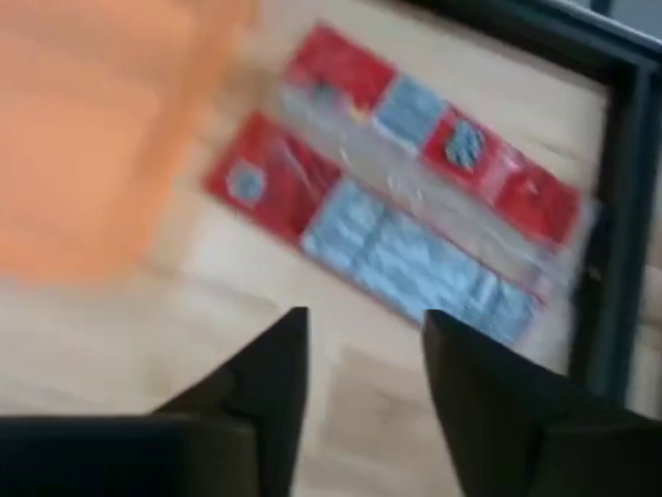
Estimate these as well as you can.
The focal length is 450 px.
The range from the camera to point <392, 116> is 9in.
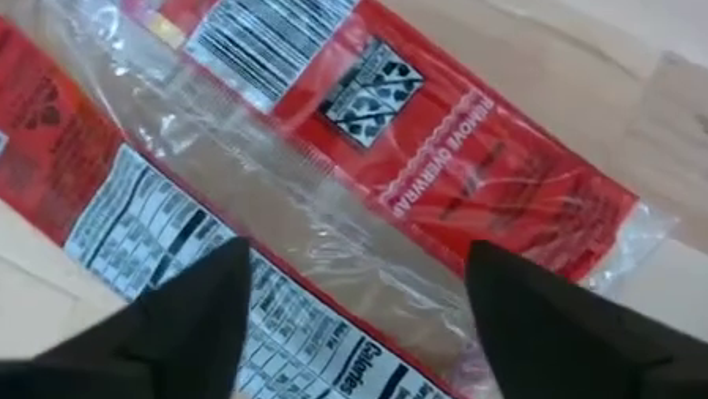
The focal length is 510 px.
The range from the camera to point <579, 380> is 3in.
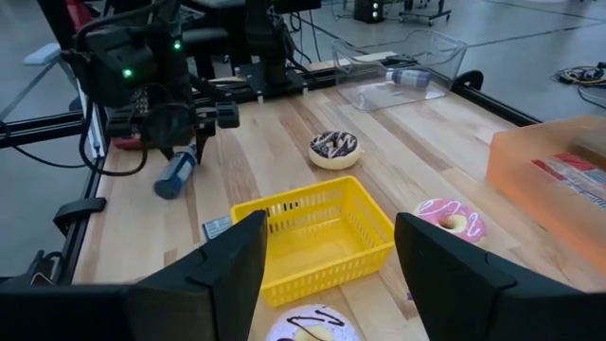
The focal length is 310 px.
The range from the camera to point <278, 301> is 11in.
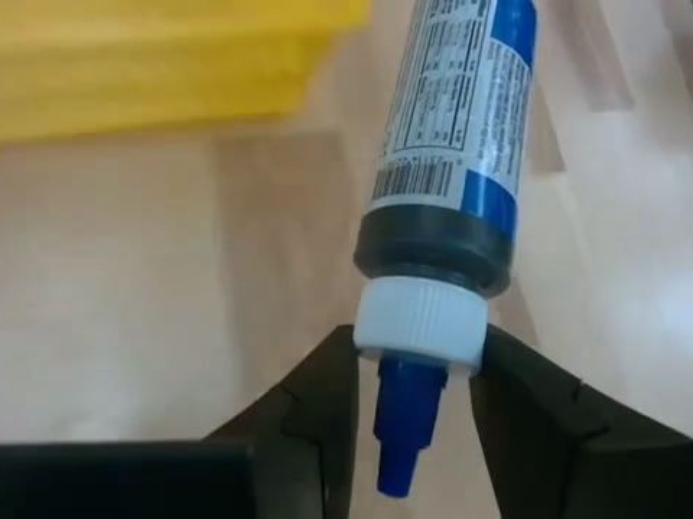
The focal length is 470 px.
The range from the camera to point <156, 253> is 6in.
